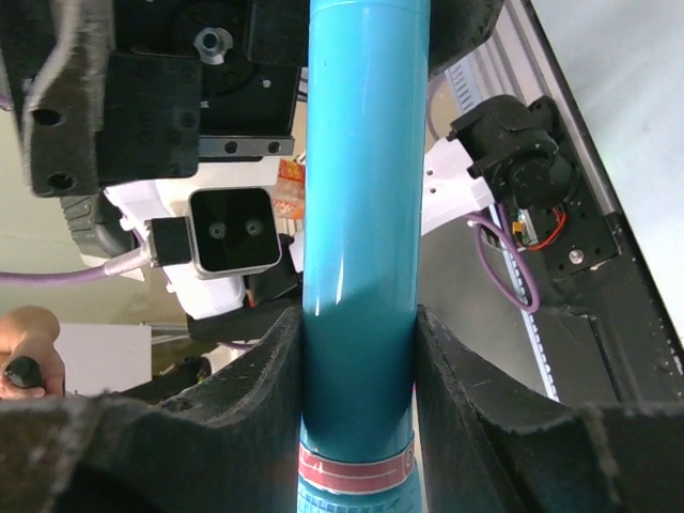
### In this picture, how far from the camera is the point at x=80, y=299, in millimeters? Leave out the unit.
1793

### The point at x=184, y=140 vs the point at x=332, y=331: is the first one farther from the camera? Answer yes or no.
yes

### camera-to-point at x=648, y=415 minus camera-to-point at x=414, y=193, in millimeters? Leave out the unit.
-89

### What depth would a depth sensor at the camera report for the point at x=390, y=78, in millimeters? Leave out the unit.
114

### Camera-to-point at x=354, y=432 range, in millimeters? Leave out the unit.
122

